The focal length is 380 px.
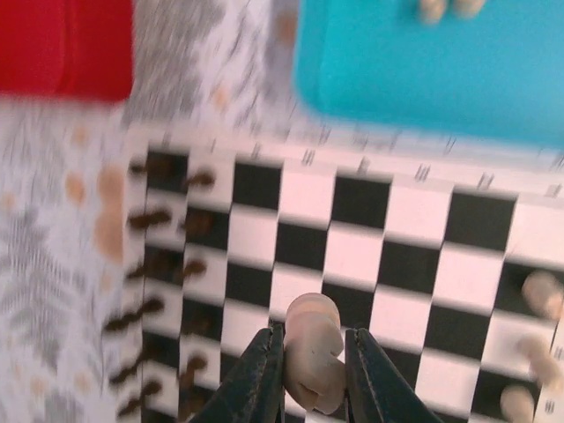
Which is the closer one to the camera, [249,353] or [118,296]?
[249,353]

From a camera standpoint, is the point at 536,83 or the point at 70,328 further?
the point at 70,328

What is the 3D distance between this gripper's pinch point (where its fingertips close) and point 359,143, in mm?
174

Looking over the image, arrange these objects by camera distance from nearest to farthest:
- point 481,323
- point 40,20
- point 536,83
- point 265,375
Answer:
point 265,375 → point 536,83 → point 481,323 → point 40,20

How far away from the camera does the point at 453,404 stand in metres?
0.25

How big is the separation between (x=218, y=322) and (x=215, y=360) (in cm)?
3.3

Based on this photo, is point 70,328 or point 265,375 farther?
point 70,328

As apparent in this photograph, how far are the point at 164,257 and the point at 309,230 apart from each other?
0.399 ft

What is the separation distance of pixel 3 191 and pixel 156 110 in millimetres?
182

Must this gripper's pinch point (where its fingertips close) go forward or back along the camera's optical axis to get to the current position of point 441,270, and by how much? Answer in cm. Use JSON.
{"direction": "forward", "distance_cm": 14.4}

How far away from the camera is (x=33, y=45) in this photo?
26.3 centimetres

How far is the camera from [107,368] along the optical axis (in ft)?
1.16

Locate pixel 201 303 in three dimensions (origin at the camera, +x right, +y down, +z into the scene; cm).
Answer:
(-6.3, 7.3, 30.6)

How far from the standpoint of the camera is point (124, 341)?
0.34 meters

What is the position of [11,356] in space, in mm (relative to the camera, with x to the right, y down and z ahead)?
(-267, 144, 393)

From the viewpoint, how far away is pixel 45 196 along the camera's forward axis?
345 millimetres

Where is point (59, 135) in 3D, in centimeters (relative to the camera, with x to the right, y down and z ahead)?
(-18.5, -6.4, 32.8)

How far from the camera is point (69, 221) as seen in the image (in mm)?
340

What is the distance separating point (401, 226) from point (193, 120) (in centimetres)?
16.6

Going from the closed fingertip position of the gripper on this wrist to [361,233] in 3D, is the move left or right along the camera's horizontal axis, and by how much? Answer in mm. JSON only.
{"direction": "right", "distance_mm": 46}

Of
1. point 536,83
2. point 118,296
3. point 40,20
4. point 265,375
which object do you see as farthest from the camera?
point 118,296

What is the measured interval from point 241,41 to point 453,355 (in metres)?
0.26

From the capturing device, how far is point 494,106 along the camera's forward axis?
0.701 ft

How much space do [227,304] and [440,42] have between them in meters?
0.23

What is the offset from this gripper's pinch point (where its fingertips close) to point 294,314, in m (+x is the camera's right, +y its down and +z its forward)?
(-0.004, -0.006, 0.009)

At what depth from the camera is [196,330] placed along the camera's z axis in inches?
12.15

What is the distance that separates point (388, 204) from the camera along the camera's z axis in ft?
0.80
